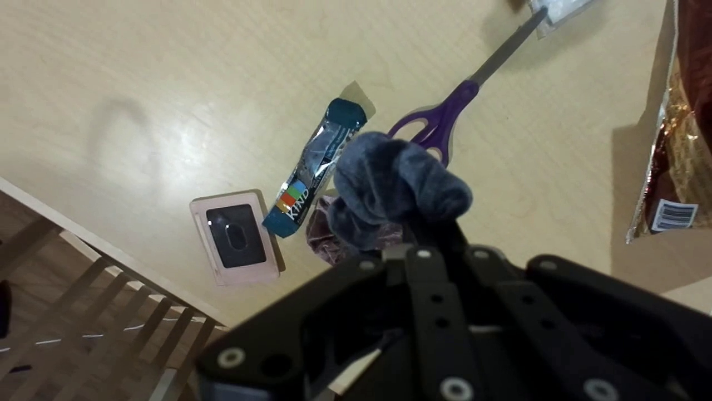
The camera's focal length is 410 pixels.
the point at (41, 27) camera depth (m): 0.38
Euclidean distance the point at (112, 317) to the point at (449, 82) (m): 0.70
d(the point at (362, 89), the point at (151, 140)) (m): 0.23
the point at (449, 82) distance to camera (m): 0.40
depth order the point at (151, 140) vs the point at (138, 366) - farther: point at (138, 366)
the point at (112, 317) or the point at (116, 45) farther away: point at (112, 317)
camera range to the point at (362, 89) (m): 0.40
